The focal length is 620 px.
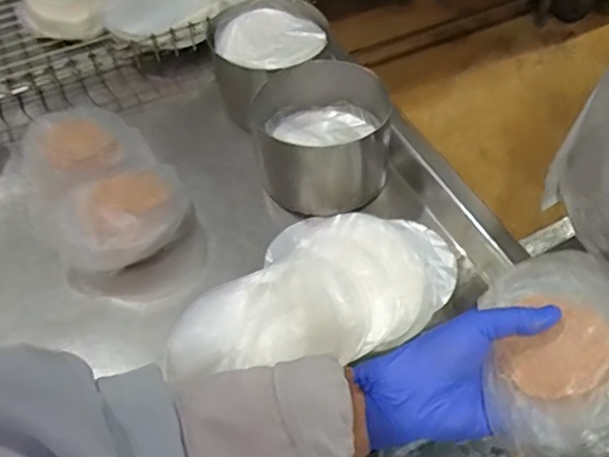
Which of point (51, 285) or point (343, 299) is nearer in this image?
point (343, 299)

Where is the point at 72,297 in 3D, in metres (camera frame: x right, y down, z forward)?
(-0.225, 0.067, 0.641)

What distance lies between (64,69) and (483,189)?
1.21 meters

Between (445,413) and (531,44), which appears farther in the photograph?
(531,44)

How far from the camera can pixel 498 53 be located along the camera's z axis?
2.16 metres

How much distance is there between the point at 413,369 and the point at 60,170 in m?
0.44

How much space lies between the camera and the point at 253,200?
0.73 m

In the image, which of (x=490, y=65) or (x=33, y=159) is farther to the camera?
(x=490, y=65)

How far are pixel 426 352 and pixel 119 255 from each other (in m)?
0.34

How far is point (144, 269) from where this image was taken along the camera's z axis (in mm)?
666

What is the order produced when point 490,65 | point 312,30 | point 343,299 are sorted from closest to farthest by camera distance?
point 343,299
point 312,30
point 490,65

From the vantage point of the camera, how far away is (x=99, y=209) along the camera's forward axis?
0.65 m

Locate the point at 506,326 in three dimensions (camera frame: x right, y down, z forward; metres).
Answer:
(0.133, 0.064, 0.405)

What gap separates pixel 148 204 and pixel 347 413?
34.7cm

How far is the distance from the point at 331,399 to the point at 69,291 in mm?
362

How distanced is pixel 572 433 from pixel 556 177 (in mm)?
822

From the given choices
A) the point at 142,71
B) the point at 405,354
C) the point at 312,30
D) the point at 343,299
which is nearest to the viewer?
the point at 405,354

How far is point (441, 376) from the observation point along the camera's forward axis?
1.309 feet

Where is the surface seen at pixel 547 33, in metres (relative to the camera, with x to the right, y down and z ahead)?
(0.876, -0.704, 2.148)

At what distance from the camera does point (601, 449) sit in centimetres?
37.0

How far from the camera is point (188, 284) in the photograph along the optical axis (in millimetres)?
647

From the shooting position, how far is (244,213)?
2.382 ft

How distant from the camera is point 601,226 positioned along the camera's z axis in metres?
1.02
